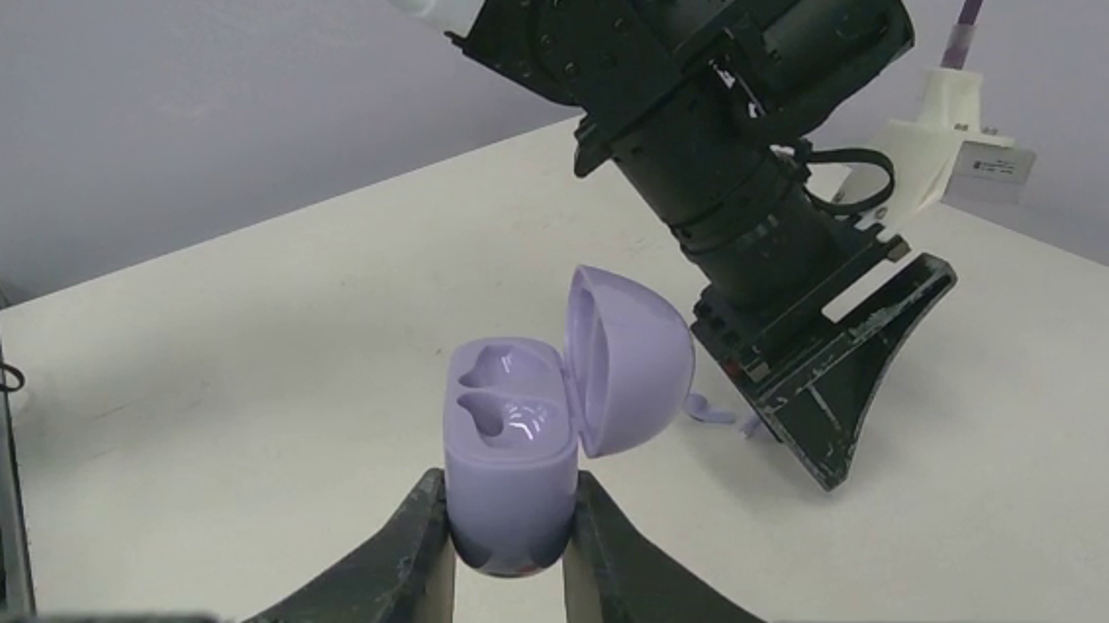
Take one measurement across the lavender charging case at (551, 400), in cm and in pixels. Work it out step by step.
True size ~ 4.7 cm
Edge pixels: (450, 524), (644, 287)
Size in the image = sqrt((644 - 450)**2 + (524 - 287)**2) = 306 px
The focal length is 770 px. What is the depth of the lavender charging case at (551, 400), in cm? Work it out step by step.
Distance = focal length * true size / size in the image = 770 * 4.7 / 306 = 11.8 cm
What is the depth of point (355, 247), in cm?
65.7
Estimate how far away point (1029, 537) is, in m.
0.370
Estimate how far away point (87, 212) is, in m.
0.710
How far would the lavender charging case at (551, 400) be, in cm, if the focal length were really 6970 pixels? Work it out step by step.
Distance = focal length * true size / size in the image = 6970 * 4.7 / 306 = 107.1 cm
